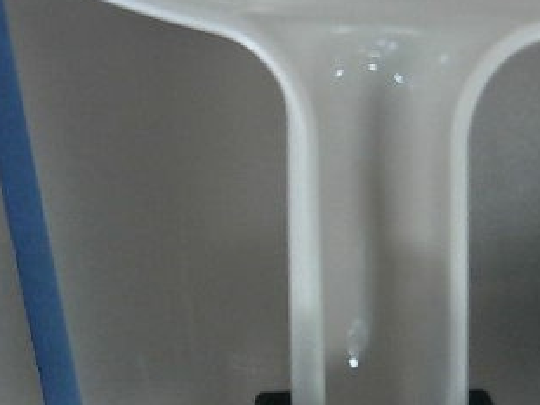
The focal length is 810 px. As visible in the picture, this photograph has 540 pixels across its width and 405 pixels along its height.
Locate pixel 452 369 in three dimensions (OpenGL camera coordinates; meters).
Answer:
(0.032, -0.029, -0.141)

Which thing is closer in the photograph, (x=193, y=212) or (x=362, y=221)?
(x=362, y=221)

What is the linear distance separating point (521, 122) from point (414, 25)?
0.282 feet

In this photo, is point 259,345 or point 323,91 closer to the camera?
point 323,91

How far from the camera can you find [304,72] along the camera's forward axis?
0.148 metres

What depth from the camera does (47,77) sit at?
22.1 cm

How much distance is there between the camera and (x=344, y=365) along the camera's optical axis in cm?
14.9

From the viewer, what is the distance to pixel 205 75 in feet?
0.727

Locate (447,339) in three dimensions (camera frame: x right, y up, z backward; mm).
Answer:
(32, -25, -143)

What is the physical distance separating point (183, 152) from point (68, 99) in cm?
3.3

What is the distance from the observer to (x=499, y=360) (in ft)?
0.753

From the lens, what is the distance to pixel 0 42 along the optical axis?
0.722 ft

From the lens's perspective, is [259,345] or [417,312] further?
[259,345]

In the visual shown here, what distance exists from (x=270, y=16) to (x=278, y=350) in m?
0.109

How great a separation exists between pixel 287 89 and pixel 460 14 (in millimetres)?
37

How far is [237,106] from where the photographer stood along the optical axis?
22.3cm

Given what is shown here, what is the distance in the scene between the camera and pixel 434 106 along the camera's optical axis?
14.8 centimetres

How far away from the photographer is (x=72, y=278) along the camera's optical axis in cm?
22.6

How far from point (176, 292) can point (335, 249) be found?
87mm

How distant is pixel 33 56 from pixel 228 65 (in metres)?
0.051

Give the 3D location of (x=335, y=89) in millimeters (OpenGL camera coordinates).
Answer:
(12, 21, -151)
